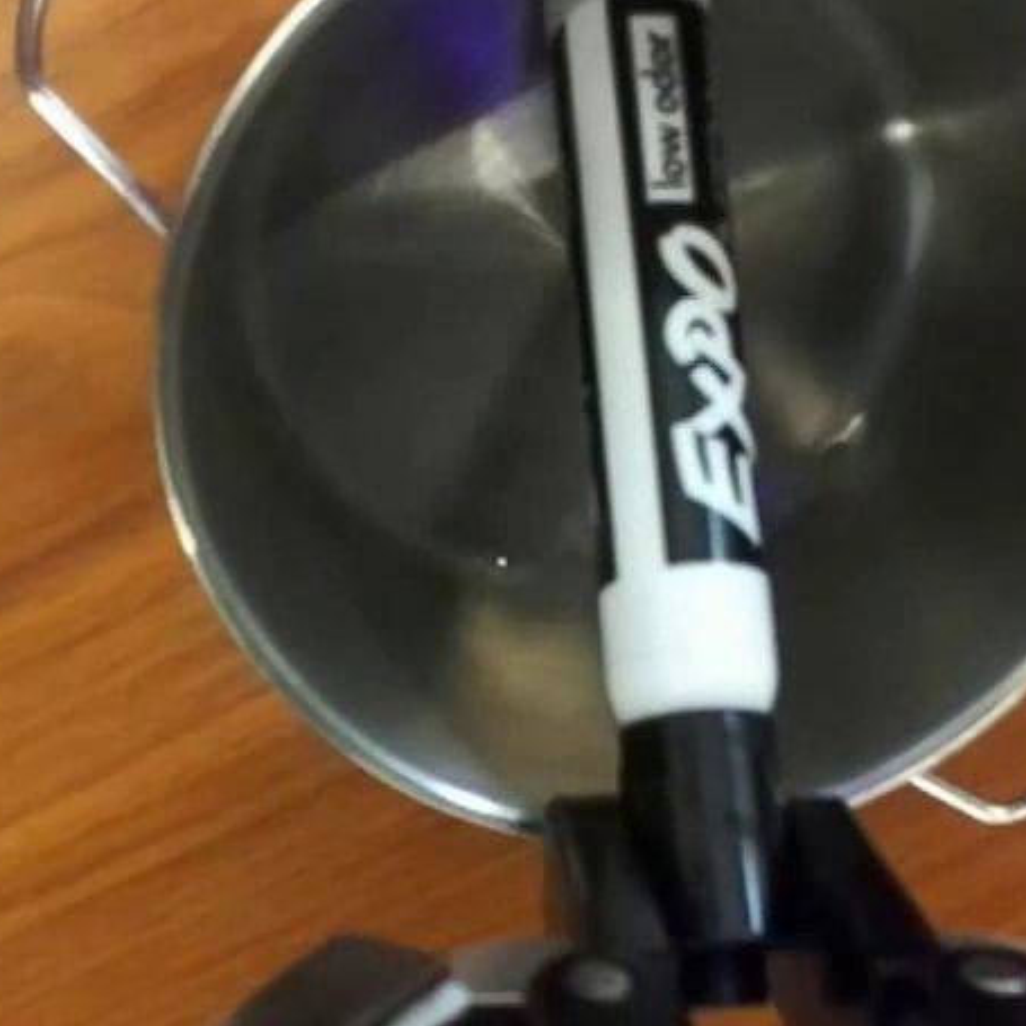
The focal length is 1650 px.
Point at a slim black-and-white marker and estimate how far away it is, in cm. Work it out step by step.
Pixel: (720, 682)
Endpoints: (593, 436), (748, 422)
Size in the image = √((748 - 593)² + (436 - 422)²) = 156 px
Physical size ≈ 1.4 cm
Depth = focal length × physical size / size in the image = 1650 × 1.4 / 156 = 14.8 cm
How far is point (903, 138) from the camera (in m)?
0.189
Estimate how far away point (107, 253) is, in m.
0.204
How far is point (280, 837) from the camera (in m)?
0.235
